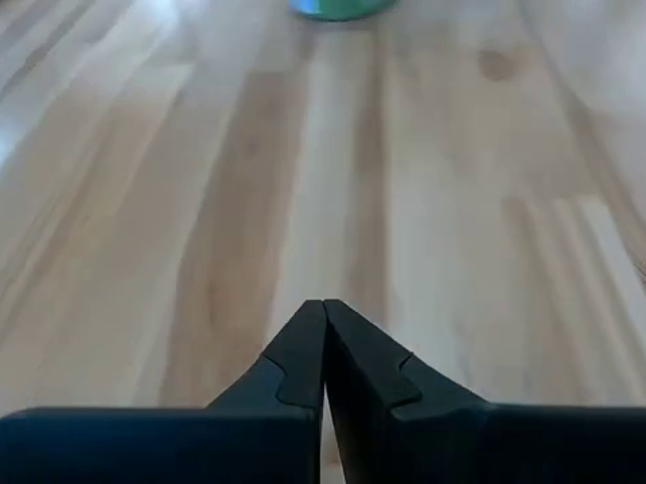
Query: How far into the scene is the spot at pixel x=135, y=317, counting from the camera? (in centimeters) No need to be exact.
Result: 17 cm
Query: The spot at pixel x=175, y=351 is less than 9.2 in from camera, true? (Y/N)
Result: Y
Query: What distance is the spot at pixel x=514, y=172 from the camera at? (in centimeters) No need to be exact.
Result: 21 cm
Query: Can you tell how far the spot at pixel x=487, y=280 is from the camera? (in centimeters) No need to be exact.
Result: 17 cm
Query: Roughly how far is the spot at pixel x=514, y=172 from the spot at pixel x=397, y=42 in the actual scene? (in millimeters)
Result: 139 mm
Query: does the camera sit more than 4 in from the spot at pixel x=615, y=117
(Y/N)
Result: Y
